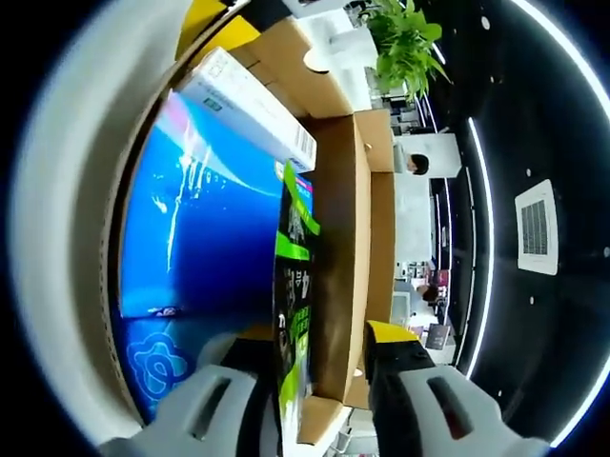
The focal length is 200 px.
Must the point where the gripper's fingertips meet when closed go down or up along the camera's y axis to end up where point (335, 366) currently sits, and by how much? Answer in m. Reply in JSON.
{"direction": "down", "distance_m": 0.060}

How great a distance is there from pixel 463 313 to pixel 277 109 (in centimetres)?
514.9

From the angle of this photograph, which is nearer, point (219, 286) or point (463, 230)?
point (219, 286)

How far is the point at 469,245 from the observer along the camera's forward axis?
357.8 centimetres

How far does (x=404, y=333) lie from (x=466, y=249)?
16.104 feet

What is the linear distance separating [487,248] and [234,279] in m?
4.22

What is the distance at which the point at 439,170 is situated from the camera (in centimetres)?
426.2

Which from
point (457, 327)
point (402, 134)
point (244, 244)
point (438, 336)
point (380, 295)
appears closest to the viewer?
point (244, 244)

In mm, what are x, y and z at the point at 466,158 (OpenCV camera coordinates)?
(3326, -1673, 3433)

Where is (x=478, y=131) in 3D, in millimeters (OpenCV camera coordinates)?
(3078, -1944, 2595)

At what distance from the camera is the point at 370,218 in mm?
295

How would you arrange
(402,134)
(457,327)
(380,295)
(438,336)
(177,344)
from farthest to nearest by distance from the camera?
(402,134), (457,327), (438,336), (380,295), (177,344)

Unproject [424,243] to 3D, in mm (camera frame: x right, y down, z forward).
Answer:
(536, 56, 929)

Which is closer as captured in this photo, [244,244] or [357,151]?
[244,244]

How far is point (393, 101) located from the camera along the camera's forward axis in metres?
4.89

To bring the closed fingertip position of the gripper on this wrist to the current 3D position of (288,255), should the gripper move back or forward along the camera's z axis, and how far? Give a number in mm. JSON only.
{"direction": "back", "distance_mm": 45}

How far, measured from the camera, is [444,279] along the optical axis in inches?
107.50

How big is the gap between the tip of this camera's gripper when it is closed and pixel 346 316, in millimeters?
30

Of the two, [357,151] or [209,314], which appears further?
[357,151]

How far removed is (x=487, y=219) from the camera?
2817 mm

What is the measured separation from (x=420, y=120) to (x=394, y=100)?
44.96 inches

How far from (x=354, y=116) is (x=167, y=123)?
17.9 centimetres

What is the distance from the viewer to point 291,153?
13.2 centimetres

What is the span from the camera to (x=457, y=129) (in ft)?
11.88

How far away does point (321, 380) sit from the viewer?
0.474 ft

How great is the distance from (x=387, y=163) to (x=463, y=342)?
5.04 m

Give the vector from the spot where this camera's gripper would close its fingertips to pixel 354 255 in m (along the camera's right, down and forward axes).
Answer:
(0.016, -0.037, 0.032)
